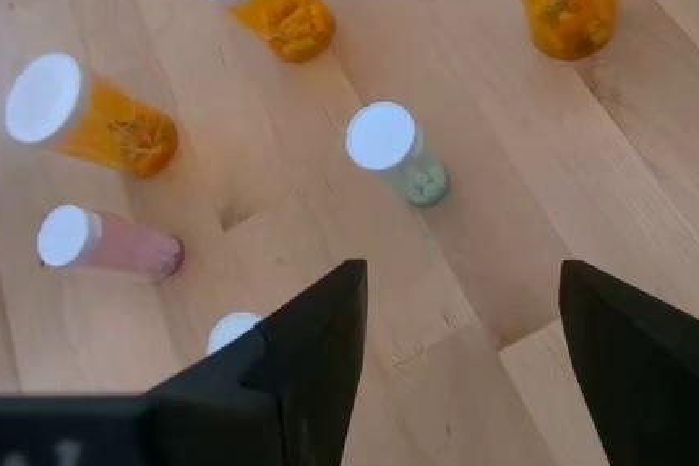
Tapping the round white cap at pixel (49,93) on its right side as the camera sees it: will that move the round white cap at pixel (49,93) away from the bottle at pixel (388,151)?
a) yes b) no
a) yes
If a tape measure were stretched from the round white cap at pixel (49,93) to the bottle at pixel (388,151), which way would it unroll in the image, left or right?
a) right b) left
a) right
